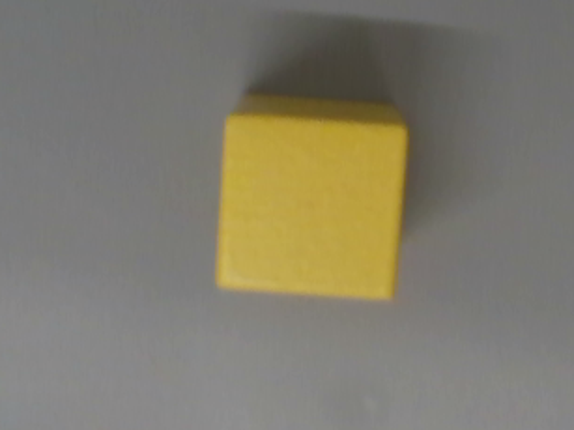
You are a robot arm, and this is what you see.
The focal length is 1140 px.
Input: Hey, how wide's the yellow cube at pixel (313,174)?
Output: Best guess: 4.4cm.
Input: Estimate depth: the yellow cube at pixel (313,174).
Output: 27.2cm.
